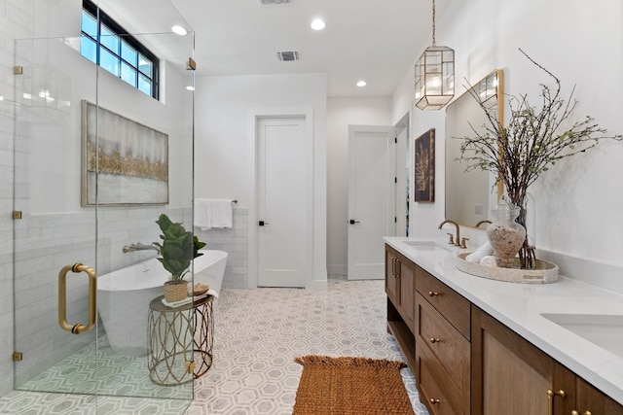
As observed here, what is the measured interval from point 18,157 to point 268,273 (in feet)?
8.98

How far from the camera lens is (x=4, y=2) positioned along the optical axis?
151 centimetres

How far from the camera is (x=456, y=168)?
2.16 m

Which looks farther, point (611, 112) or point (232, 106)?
point (232, 106)

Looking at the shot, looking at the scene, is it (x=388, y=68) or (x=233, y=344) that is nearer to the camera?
(x=233, y=344)

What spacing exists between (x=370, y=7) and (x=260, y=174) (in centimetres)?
225

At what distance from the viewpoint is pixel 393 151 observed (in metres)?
4.17

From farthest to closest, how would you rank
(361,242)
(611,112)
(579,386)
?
(361,242)
(611,112)
(579,386)

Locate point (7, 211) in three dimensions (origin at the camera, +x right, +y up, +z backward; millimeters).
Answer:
(-1703, -22, -1547)

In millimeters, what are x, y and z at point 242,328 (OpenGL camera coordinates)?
(-631, -1109, -2539)

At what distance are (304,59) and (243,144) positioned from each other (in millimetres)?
1299

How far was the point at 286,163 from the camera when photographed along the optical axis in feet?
12.4

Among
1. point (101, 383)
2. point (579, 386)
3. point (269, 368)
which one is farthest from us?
point (269, 368)

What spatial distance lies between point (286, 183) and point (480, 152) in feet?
8.40

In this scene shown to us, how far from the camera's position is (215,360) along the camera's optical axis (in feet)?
6.65

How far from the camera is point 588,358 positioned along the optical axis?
21.8 inches

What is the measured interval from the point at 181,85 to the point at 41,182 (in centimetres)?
103

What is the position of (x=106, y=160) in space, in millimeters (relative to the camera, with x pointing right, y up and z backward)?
(-1158, 264, -1562)

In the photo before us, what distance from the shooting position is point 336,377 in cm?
181

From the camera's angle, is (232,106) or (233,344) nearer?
(233,344)

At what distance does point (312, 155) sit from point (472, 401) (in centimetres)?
304

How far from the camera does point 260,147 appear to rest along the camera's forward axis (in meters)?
3.79

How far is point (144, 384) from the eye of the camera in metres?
1.59
